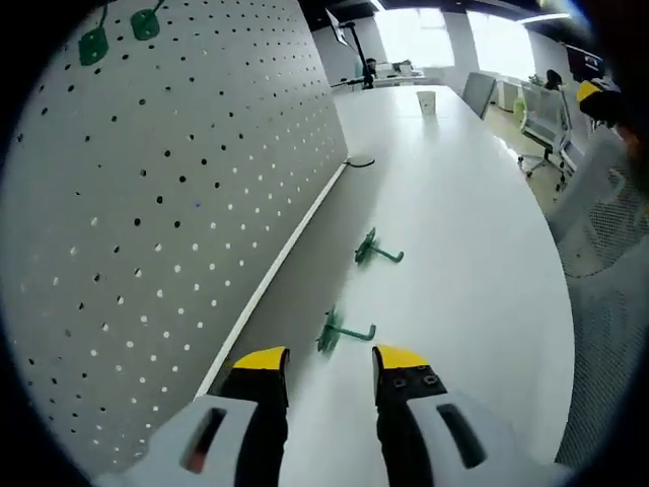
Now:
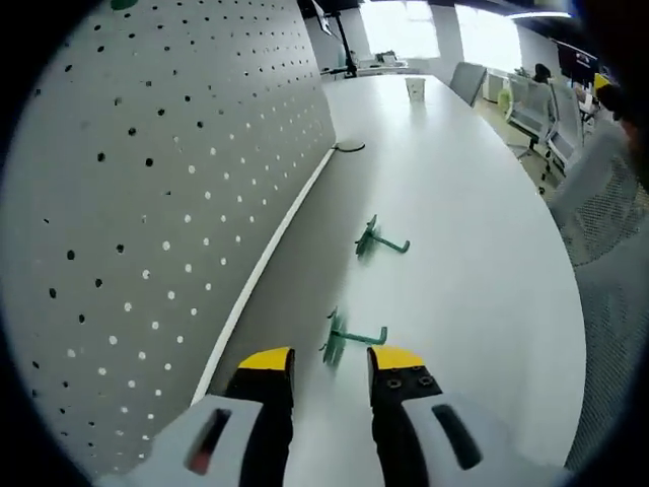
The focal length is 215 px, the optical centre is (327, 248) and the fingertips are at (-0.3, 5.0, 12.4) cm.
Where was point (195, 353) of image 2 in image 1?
[200, 358]
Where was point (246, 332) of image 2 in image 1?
[249, 338]
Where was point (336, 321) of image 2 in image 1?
[333, 318]
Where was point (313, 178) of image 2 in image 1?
[324, 193]
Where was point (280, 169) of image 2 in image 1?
[293, 184]
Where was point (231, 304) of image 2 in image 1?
[236, 317]
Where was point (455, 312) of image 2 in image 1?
[443, 316]
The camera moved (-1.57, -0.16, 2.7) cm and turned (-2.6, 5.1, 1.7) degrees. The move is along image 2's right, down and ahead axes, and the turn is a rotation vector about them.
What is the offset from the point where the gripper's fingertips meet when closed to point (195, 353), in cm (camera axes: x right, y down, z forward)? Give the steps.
In image 1: (200, 358)
Lens distortion: too large to triangulate
Depth by eye: about 13.6 cm
Right of the camera: about -10.9 cm
Down from the camera: about 8.6 cm
Offset = (right, down, depth) - fingertips = (-10.9, 8.6, 13.6) - (-0.3, 5.0, 12.4) = (-10.6, 3.6, 1.2) cm
If I closed now, would that point be between the fingertips? no
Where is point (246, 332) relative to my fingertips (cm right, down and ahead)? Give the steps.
In image 1: (249, 338)
Lens distortion: too large to triangulate
Depth by eye: about 17.2 cm
Right of the camera: about -7.2 cm
Down from the camera: about 7.5 cm
Offset = (right, down, depth) - fingertips = (-7.2, 7.5, 17.2) - (-0.3, 5.0, 12.4) = (-6.9, 2.5, 4.8) cm
If I closed now, would that point be between the fingertips? no
